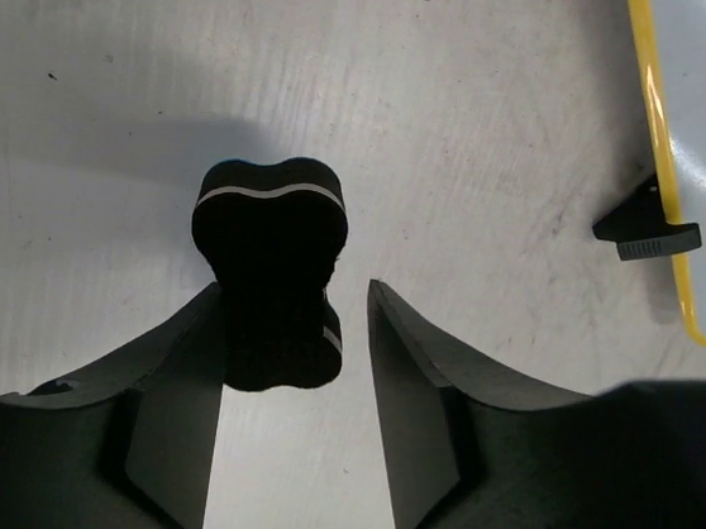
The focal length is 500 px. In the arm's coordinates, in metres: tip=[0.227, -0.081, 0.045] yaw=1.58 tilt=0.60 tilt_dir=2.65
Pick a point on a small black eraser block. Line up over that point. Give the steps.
Small black eraser block: pixel (272, 238)
Where the gripper would land: (298, 290)
Gap right in the image: about -0.010 m
Gap up in the image: about 0.022 m
Image right, in the arm's axes = (cos(yaw), sin(yaw)) = (cos(1.58), sin(1.58)) = (-0.009, 1.000)
Image up, in the arm's axes = (-sin(yaw), cos(yaw)) = (-1.000, -0.009)
Move = gap right * image right + gap up * image up = -0.010 * (-0.009, 1.000) + 0.022 * (-1.000, -0.009) = (-0.022, -0.010) m
Target = tip + move = (0.227, -0.081) + (-0.022, -0.010) = (0.205, -0.091) m
Length of the move = sqrt((-0.022)^2 + (-0.010)^2) = 0.024 m
Lined up to begin with (within 0.02 m)? 0.024 >= 0.02, so no
